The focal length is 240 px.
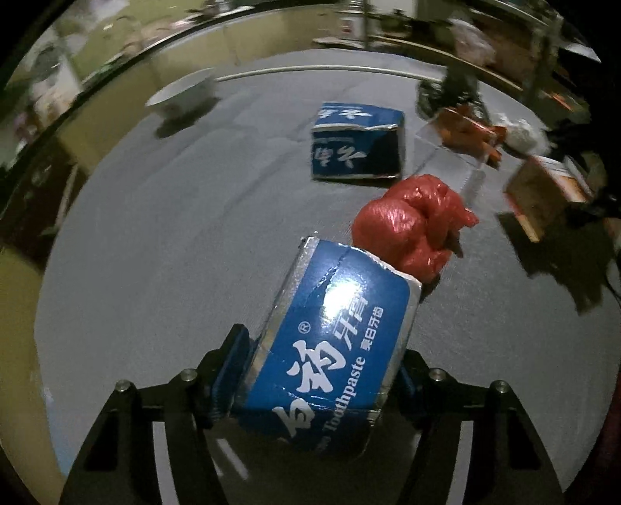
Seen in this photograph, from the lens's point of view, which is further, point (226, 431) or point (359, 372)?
point (226, 431)

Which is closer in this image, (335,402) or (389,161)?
(335,402)

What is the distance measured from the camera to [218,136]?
8.93 inches

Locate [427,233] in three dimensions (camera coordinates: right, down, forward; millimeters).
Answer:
(58, -16, 107)

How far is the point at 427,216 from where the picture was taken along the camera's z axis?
0.353 ft

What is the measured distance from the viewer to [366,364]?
3.16 inches

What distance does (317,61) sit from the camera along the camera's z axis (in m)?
0.329

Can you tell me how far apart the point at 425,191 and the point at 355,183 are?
0.225ft

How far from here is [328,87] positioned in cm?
25.8

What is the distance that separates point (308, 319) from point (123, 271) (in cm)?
17.9

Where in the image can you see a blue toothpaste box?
(334, 330)

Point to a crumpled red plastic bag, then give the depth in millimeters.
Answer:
[415, 229], 101 millimeters

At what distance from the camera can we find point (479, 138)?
159mm

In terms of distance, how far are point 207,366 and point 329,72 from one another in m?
0.417

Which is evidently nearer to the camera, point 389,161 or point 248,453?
point 248,453

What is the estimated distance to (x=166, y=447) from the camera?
0.098 meters

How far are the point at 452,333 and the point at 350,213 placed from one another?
0.101 m

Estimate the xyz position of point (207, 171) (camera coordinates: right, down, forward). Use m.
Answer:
(-0.097, -0.089, 0.198)

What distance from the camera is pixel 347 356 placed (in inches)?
3.21
